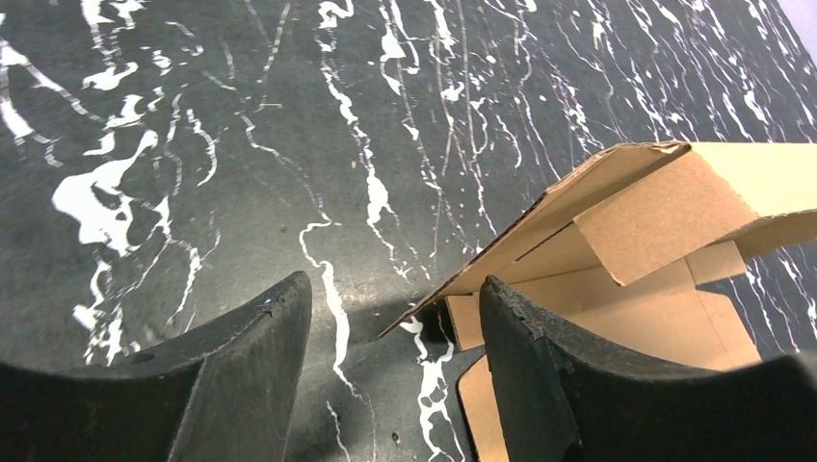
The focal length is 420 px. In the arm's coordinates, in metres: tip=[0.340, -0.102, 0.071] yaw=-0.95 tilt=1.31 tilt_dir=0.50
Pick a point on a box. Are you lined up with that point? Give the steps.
Box: at (647, 226)
Spot straight below the gripper: (347, 315)
Offset right in the image ≈ 0.053 m
Offset up in the image ≈ 0.007 m
Image right, in the arm's axes = (cos(yaw), sin(yaw)) = (cos(-0.95), sin(-0.95)) = (0.582, -0.813)
Image up, in the arm's axes = (-sin(yaw), cos(yaw)) = (0.813, 0.582)
Move = offset right × image right + offset up × image up = 0.053 × (0.582, -0.813) + 0.007 × (0.813, 0.582) = (0.037, -0.039) m
Goal = tip + move = (0.340, -0.102) + (0.037, -0.039) = (0.377, -0.141) m
Length of the move = √(0.037² + (-0.039)²) = 0.054 m
Lined up (within 0.02 m)? 0.054 ≥ 0.02, so no
